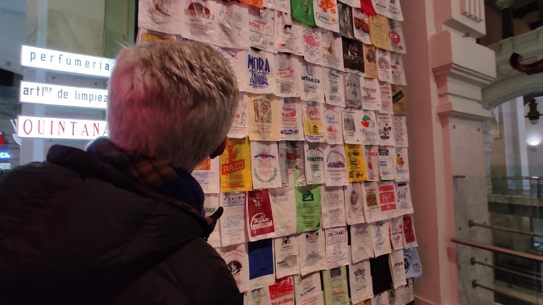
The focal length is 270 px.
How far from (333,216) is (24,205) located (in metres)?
1.50

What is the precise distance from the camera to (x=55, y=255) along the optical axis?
0.38 meters

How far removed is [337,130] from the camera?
1721 millimetres

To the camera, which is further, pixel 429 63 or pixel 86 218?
pixel 429 63

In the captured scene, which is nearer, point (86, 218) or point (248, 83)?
point (86, 218)

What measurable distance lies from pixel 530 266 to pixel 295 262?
1.54m

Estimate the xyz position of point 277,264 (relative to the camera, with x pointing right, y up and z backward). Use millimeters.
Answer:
(35, -613, -1449)

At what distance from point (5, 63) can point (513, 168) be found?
5.15 meters

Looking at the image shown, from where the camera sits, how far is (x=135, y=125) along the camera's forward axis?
0.53m

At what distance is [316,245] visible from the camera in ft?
5.20

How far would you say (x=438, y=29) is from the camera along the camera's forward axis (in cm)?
211

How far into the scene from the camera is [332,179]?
1.66 m

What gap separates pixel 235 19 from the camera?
1.39 meters

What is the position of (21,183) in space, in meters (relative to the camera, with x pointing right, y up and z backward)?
(-0.37, -0.05, -0.41)

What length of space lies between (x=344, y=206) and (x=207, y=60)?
1394 mm

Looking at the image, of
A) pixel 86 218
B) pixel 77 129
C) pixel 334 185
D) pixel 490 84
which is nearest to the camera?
pixel 86 218

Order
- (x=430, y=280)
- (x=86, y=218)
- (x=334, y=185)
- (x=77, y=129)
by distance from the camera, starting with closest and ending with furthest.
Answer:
(x=86, y=218), (x=77, y=129), (x=334, y=185), (x=430, y=280)

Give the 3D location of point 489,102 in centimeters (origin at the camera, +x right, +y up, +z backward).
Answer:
(395, 90, -479)

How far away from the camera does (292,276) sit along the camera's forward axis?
149cm

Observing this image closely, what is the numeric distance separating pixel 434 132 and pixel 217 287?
2.08 metres

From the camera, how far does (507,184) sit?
195 centimetres

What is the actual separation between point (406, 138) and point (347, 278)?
1139 millimetres
